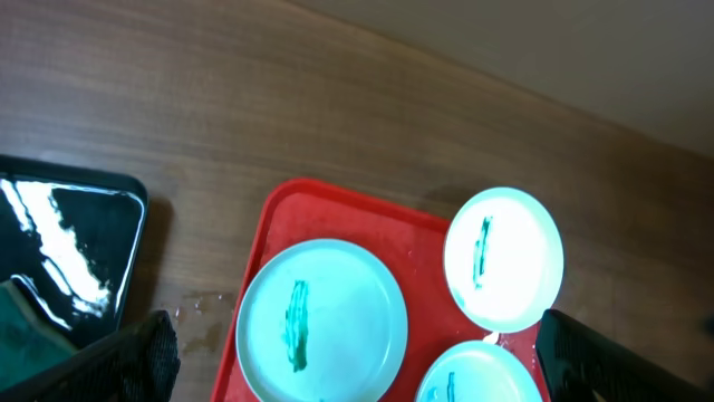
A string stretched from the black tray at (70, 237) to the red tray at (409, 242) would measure 0.35 metres.
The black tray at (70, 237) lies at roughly 0.33 metres from the camera.
